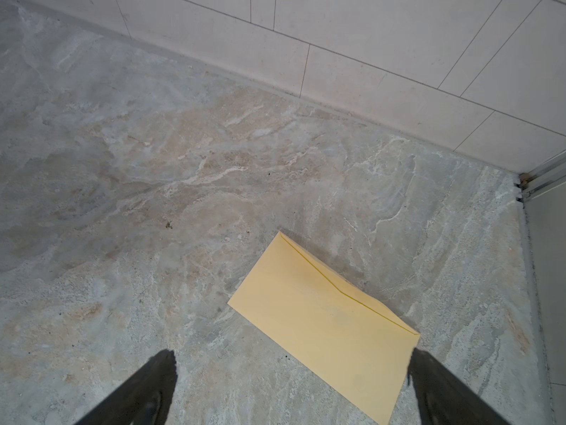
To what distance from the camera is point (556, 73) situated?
1.044 feet

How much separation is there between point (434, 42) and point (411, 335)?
0.371 metres

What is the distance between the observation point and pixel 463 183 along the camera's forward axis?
0.399m

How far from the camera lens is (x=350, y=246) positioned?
1.085ft

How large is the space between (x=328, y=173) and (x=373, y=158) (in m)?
0.089

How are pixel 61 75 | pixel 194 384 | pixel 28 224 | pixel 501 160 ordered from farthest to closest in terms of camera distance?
1. pixel 501 160
2. pixel 61 75
3. pixel 28 224
4. pixel 194 384

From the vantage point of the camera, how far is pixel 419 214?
364mm

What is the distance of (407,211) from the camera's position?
364 millimetres

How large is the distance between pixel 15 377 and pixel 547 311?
0.696 metres

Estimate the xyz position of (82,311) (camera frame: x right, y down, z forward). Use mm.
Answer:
(-222, 103, 266)

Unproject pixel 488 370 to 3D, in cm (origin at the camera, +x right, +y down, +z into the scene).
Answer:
(26.0, 18.7, 27.9)

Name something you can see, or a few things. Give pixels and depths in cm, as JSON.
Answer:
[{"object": "plain yellow-tan manila paper envelope", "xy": [325, 323], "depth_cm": 28.4}]

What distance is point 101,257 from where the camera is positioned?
0.959 feet

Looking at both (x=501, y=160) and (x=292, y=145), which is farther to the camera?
(x=501, y=160)

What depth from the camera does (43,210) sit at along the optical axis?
0.309 meters

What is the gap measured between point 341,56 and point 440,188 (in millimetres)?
259

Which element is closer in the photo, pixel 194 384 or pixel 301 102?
pixel 194 384

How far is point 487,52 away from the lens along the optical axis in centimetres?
32.6
